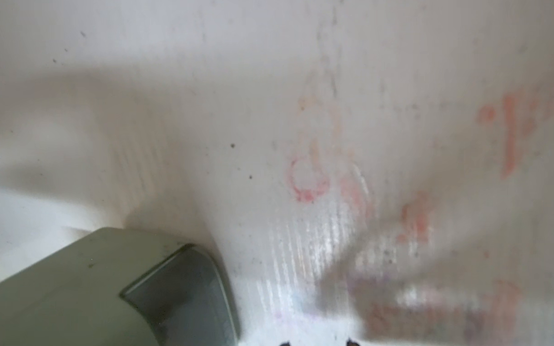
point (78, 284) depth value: 10 cm.
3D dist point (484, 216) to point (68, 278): 12 cm.
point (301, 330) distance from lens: 11 cm.
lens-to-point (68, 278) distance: 10 cm.
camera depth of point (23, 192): 16 cm.
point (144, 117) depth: 11 cm.
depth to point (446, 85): 7 cm.
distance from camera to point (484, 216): 7 cm.
